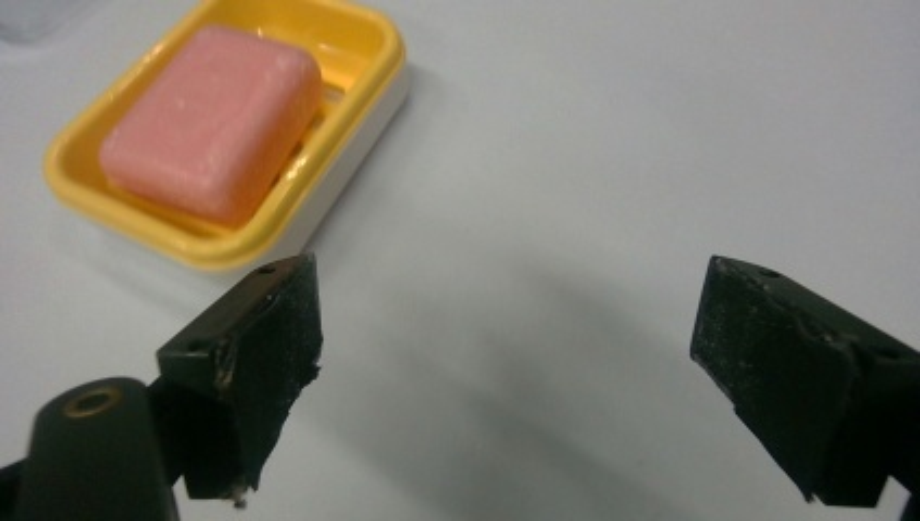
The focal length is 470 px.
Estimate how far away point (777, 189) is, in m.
0.213
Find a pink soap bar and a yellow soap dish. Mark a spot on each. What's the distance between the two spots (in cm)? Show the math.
Pink soap bar: at (200, 146), depth ~ 16.5 cm
Yellow soap dish: at (350, 37), depth ~ 21.1 cm
Offset in the image plane ~ 7.3 cm
Depth offset = 21.1 - 16.5 = 4.6 cm
Straight-line distance = sqrt(offset in the image plane**2 + depth offset**2) = sqrt(7.3**2 + 4.6**2) = 8.6 cm
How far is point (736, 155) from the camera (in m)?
0.221
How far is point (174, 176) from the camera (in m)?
0.161
